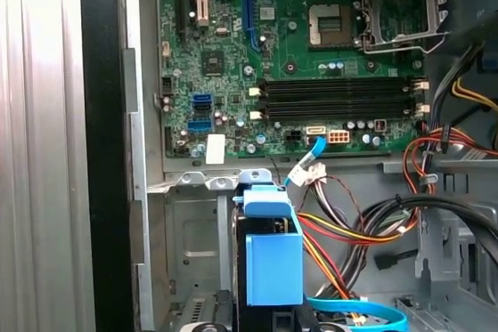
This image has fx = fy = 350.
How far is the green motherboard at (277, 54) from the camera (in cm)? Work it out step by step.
True span ~ 23.9 cm
Edges: (161, 54), (421, 54)
Apparent span = 421 - 161 = 260 px
Depth = focal length * true span / apparent span = 350 * 23.9 / 260 = 32.2 cm
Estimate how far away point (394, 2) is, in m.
0.318
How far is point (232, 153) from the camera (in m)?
0.326
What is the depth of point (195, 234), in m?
0.341
